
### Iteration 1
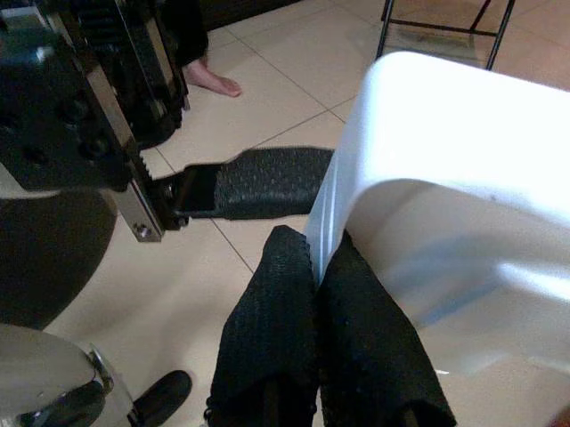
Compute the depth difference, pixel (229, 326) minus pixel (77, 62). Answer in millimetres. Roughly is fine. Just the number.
-24
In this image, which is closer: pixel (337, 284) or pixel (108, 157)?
pixel (337, 284)
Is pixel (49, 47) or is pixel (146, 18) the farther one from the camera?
pixel (146, 18)

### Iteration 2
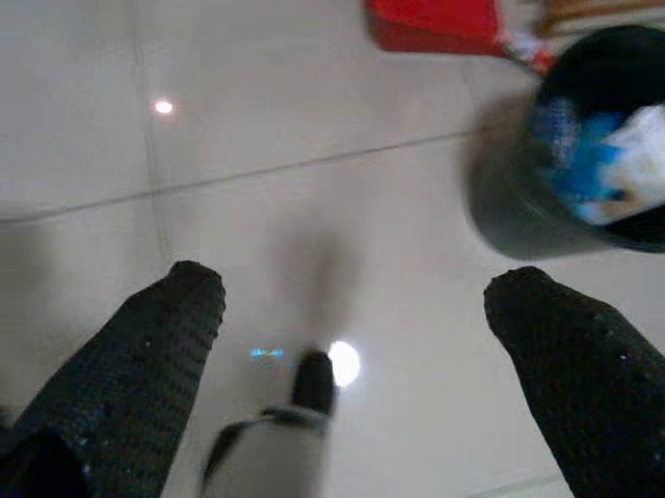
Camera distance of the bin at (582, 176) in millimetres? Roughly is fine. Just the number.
499
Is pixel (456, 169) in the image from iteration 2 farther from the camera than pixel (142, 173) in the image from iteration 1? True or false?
true
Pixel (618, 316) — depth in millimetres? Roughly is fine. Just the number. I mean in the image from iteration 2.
72
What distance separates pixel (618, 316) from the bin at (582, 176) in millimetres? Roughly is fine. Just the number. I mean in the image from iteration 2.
504
